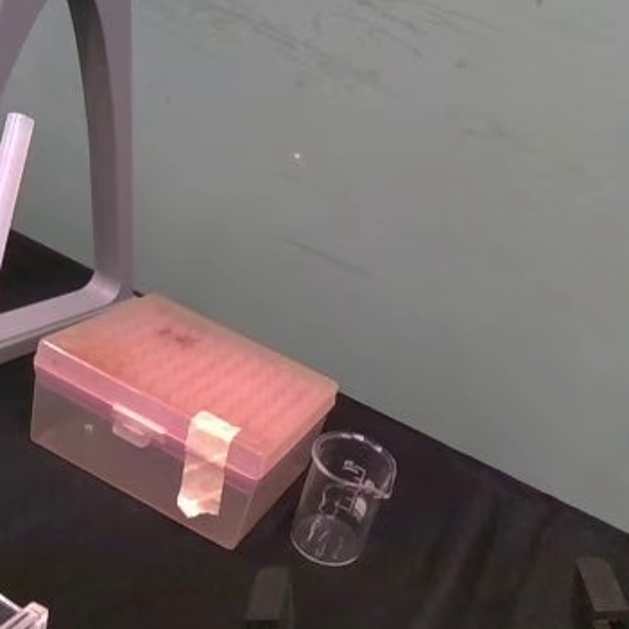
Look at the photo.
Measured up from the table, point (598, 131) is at 0.18 m.
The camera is 0.23 m above the table.
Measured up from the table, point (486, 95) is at 0.18 m.
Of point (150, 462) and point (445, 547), point (150, 462) is higher.
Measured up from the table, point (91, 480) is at 0.00 m.
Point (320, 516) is 0.02 m above the table.
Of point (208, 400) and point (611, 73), point (611, 73) is higher.
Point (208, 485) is 0.03 m above the table.
